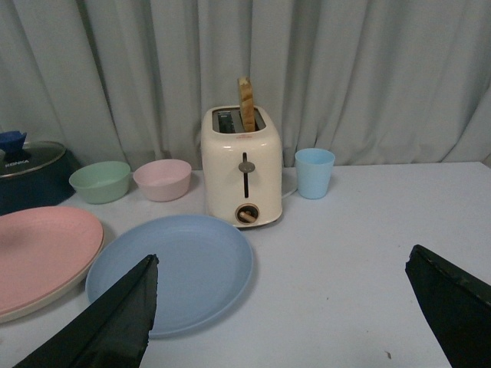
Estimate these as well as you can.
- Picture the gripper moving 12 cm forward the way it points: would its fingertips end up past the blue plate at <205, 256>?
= no
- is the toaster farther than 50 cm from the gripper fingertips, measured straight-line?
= no
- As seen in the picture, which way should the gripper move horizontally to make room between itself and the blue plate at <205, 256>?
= right
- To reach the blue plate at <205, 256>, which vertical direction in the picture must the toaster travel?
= down
